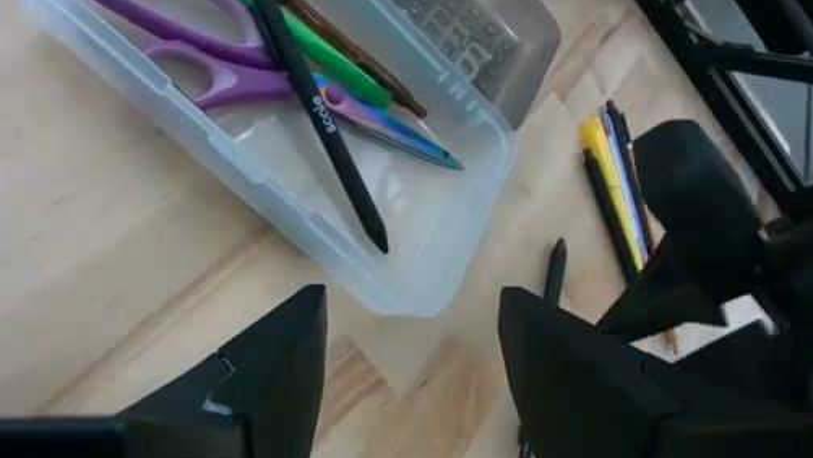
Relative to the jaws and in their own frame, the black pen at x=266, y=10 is 2.3 inches to the left, 2.5 inches up and 7.0 inches forward.
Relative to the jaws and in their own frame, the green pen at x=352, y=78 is 0.7 inches to the left, 1.2 inches up and 7.5 inches forward.
